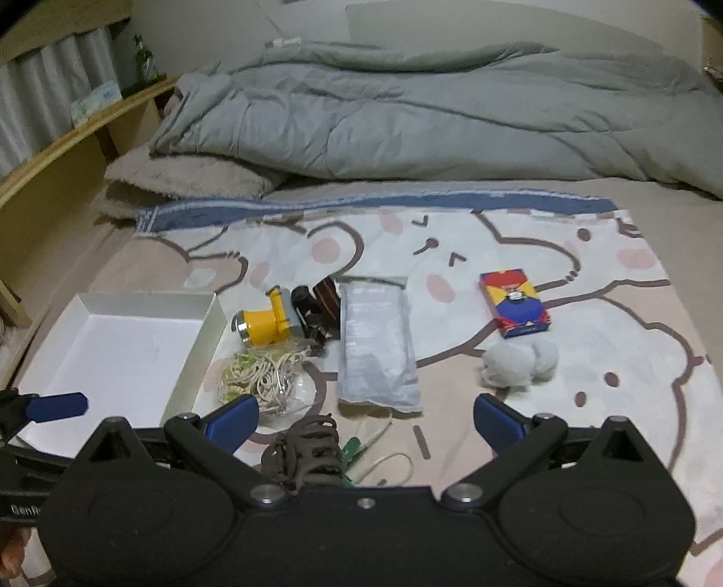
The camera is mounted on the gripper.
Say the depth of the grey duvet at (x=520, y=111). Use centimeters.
Close to 54.6 centimeters.

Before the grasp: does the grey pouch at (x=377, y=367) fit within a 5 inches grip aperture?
Yep.

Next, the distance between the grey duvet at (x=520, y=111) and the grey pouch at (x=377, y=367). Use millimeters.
The distance is about 599 millimeters.

